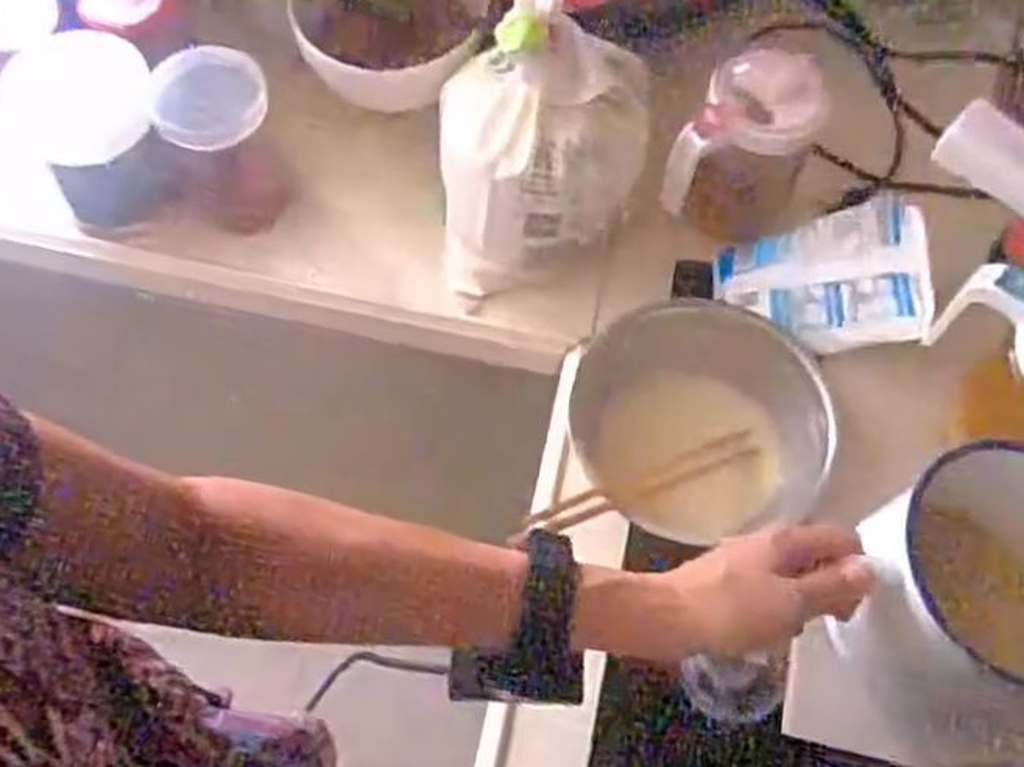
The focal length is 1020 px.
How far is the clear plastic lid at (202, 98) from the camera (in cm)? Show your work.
Opposite edges: (151, 98), (268, 98)
True size ≈ 8.1 cm
Apparent size = 268 - 151 = 117 px
Depth = focal length * true size / apparent size = 1020 * 8.1 / 117 = 70.6 cm
